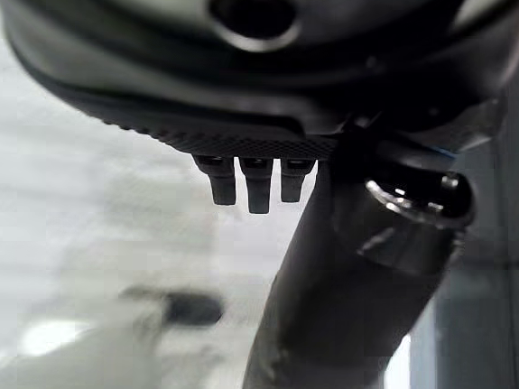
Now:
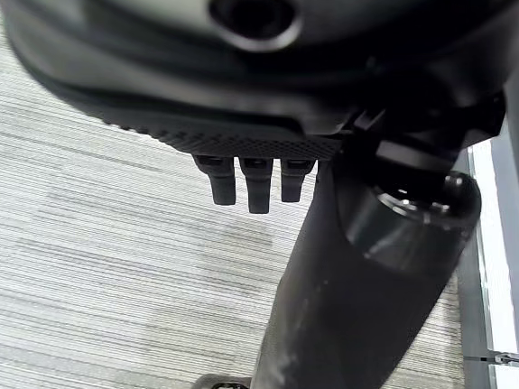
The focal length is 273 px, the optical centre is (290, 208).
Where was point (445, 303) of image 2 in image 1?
hidden
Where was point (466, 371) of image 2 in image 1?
hidden
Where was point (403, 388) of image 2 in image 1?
hidden
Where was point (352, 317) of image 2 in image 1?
on the gripper
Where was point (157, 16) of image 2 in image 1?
on the gripper
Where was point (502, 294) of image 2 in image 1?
hidden
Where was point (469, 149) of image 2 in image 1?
hidden
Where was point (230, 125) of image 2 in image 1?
on the gripper
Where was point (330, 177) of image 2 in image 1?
on the gripper
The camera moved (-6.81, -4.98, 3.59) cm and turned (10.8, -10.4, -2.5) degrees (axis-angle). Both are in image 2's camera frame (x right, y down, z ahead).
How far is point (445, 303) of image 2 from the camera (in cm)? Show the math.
Match in image 1: hidden, so can't triangulate
Depth by eye ≈ 58.2 cm
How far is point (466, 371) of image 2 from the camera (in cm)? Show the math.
Match in image 1: hidden, so can't triangulate
Depth by eye ≈ 53.7 cm
